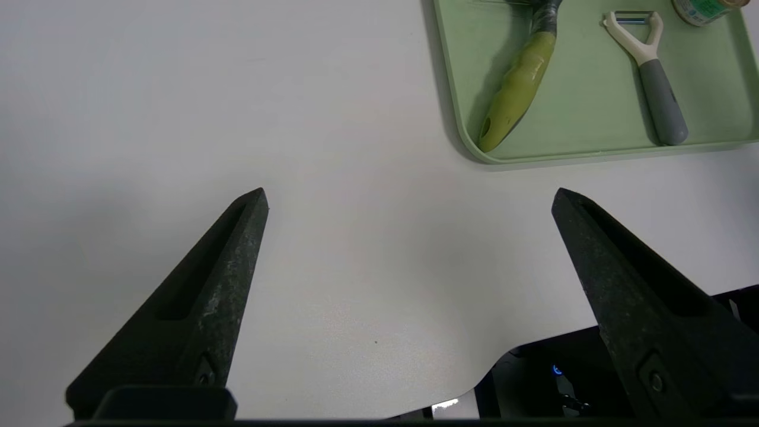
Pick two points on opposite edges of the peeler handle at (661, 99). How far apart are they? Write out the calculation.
True size ≈ 8.7 cm
Edges: (648, 60), (676, 144)
Size in pixels = √((676 − 648)² + (144 − 60)²) = 89 px
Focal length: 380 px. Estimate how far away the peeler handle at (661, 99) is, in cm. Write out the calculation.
Distance = focal length × true size ÷ size in pixels = 380 × 8.7 ÷ 89 = 37.1 cm
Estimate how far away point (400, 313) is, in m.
0.27
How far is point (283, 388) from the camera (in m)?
0.24
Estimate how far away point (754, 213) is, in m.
0.39
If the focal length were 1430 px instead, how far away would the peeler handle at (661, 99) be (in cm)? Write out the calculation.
Distance = focal length × true size ÷ size in pixels = 1430 × 8.7 ÷ 89 = 139.8 cm
